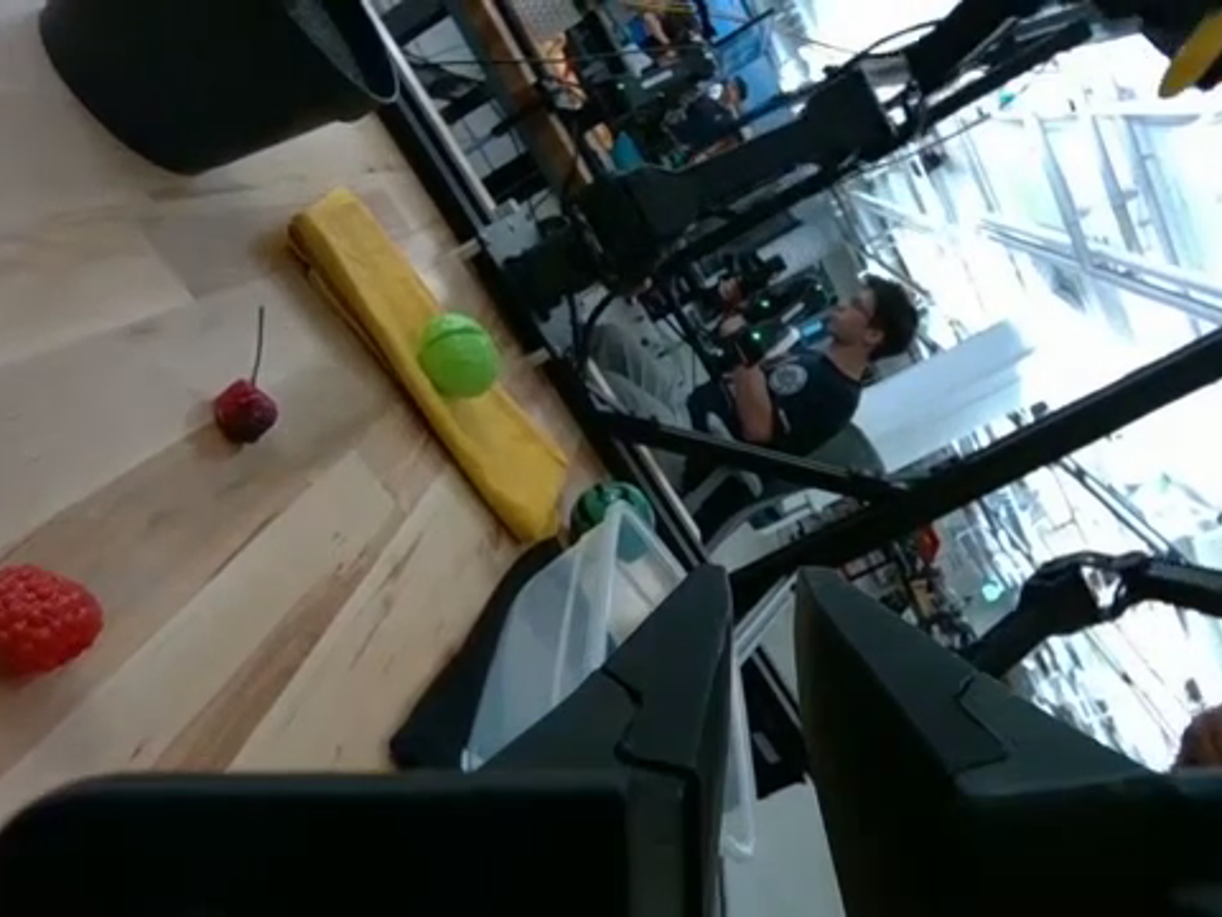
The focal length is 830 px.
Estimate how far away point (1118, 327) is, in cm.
451.7
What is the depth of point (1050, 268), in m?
4.771
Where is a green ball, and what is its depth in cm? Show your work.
Position in the image: (459, 360)
Edge pixels: (431, 321), (483, 390)
Span in the image = √((483 − 431)² + (390 − 321)²) = 86 px
Physical span ≈ 5.1 cm
Distance = focal length × physical span / span in the image = 830 × 5.1 / 86 = 49.2 cm
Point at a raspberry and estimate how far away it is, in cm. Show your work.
Position in the image: (42, 610)
Edge pixels: (40, 569), (40, 673)
Span in the image = 673 − 569 = 104 px
Physical span ≈ 2.6 cm
Distance = focal length × physical span / span in the image = 830 × 2.6 / 104 = 20.8 cm
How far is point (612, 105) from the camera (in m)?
1.976
